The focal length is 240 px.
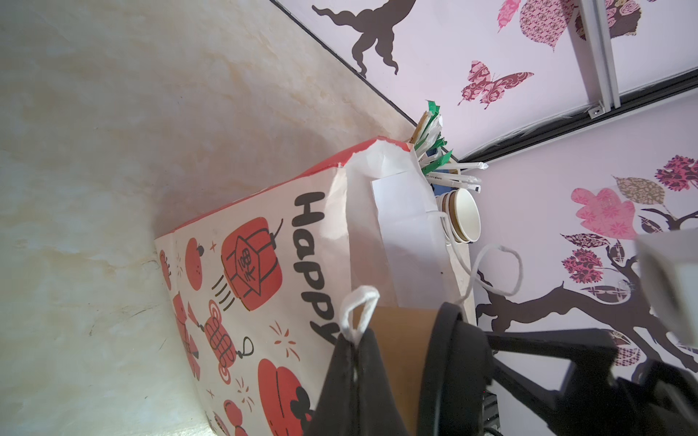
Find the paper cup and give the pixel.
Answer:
(401, 339)

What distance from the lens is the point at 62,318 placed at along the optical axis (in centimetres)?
21.7

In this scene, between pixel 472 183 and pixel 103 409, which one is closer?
pixel 103 409

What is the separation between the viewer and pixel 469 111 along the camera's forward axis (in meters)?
0.780

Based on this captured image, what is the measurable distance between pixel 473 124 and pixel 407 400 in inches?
35.12

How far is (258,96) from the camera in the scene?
0.402 m

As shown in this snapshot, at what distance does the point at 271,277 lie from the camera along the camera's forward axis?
0.434 ft

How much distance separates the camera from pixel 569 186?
73.4 centimetres

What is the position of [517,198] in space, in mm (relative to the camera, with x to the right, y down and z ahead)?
(563, -35, 831)

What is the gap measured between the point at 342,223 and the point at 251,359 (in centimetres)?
11.0

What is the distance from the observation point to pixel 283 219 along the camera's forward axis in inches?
4.95

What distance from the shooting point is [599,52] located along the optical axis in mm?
542

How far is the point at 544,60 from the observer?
0.619 meters

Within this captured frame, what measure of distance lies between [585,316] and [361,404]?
86.6 centimetres

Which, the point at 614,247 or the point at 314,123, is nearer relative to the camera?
the point at 314,123

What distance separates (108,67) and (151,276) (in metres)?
0.227

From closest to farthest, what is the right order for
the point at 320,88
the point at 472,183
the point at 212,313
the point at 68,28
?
1. the point at 212,313
2. the point at 68,28
3. the point at 472,183
4. the point at 320,88

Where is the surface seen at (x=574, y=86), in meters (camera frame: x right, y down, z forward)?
(0.626, -0.322, 0.683)

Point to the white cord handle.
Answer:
(359, 306)
